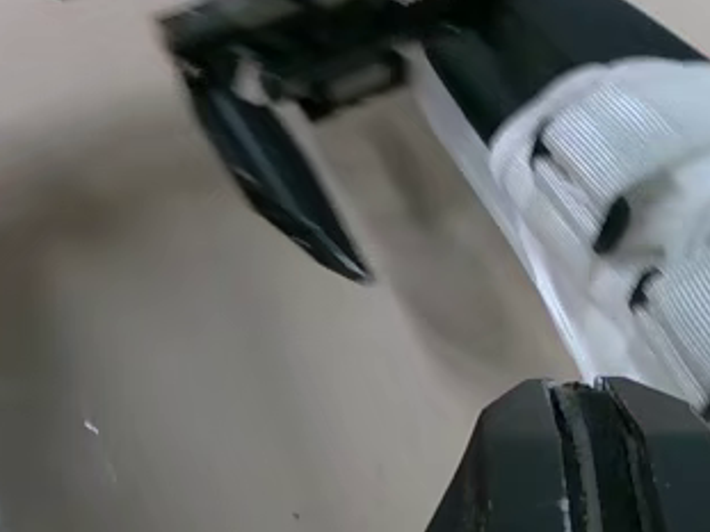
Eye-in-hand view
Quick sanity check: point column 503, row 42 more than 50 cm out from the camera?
No.
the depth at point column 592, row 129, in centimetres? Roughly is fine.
Roughly 20 cm.
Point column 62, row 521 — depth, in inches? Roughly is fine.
Roughly 10 in.
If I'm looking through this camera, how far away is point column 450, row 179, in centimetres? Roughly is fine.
Roughly 29 cm.
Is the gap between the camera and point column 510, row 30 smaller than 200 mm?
No.
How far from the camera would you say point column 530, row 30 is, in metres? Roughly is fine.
Roughly 0.27 m.
